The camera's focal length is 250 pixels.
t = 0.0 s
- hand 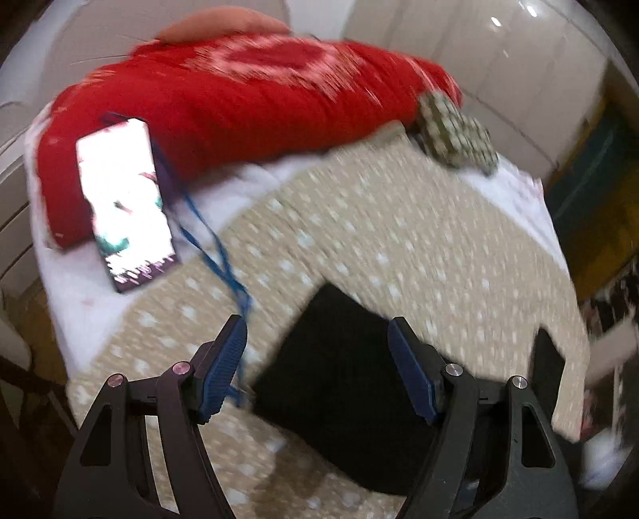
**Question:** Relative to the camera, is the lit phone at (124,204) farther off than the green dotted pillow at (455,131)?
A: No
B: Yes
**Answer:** A

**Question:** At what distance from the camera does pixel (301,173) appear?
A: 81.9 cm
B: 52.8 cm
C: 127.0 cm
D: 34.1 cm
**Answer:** D

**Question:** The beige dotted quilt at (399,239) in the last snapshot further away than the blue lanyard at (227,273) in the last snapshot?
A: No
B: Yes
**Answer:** B

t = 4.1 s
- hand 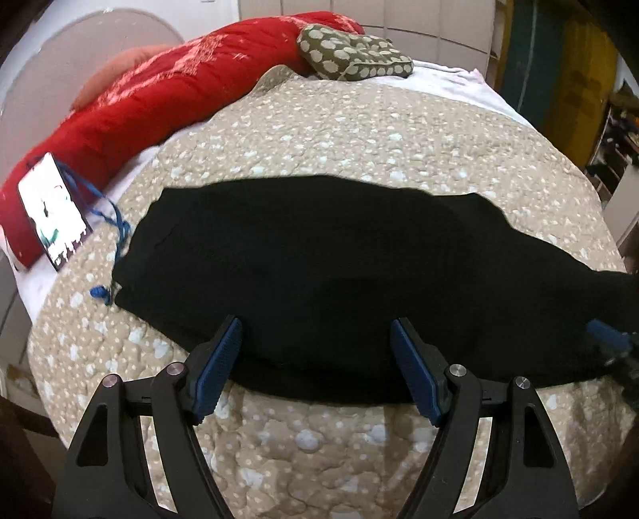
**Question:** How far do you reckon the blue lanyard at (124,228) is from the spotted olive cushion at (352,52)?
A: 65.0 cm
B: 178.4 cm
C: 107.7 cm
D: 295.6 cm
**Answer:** A

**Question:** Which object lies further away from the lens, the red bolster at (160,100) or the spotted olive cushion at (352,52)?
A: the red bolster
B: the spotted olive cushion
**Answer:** B

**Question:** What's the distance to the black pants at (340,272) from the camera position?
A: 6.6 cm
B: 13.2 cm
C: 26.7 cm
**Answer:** B

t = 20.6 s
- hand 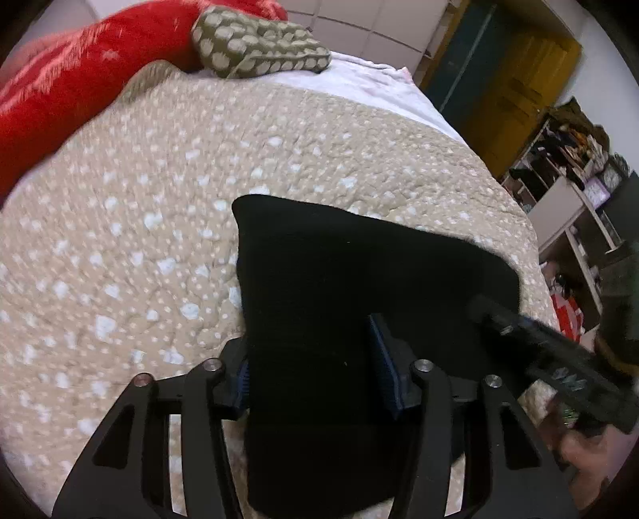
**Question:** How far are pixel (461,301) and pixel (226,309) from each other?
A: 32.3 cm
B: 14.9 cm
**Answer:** B

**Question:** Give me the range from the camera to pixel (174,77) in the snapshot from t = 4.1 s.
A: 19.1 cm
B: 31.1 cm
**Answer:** B

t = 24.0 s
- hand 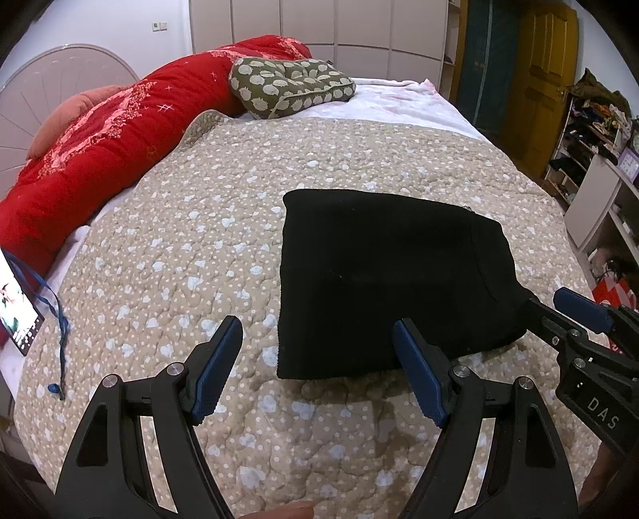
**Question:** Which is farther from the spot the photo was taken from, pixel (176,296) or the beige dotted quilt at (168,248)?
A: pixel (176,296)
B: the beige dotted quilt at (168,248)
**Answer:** B

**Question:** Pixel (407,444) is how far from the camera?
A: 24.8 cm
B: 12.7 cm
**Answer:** B

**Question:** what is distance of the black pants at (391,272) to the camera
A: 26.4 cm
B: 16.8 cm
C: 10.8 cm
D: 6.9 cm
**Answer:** B

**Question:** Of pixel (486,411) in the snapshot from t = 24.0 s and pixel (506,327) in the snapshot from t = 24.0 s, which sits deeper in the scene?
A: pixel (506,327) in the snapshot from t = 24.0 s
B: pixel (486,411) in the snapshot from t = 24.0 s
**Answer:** A

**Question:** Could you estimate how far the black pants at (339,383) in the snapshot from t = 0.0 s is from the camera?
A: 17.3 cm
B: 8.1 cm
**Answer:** A

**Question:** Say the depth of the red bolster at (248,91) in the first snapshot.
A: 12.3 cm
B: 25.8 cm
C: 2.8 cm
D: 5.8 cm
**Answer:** B

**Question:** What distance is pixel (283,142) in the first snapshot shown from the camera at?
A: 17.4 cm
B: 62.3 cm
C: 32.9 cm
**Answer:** C

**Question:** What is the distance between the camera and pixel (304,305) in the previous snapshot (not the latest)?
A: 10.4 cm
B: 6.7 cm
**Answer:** A

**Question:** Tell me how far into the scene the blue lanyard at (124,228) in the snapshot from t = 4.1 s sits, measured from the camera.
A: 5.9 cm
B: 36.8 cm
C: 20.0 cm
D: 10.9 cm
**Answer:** C

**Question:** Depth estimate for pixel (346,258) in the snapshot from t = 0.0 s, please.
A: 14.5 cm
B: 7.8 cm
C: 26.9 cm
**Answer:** C

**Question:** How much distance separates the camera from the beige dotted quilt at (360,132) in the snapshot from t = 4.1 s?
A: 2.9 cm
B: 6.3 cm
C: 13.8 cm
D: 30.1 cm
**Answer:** D

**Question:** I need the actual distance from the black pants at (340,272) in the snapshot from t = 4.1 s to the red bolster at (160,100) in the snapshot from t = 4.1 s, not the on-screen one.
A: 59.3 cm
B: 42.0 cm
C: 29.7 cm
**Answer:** B

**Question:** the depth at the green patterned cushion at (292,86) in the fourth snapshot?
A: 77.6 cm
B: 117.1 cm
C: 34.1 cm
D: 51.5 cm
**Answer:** D

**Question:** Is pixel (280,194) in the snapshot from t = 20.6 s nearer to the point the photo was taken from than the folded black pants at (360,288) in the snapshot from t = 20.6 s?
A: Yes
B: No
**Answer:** B

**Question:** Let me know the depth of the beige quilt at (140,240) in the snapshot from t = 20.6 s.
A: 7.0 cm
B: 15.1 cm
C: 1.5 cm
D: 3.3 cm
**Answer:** B

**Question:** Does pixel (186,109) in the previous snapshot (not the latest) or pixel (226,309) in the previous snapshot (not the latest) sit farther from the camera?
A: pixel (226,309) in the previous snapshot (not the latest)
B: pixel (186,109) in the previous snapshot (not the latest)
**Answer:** B

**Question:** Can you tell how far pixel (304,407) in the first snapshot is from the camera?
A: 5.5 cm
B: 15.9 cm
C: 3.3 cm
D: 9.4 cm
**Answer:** B

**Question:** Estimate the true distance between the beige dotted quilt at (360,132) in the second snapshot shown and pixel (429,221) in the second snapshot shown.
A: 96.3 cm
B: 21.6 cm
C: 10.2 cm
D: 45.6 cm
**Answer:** B

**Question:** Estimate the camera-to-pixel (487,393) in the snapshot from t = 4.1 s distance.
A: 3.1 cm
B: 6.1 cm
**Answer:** B

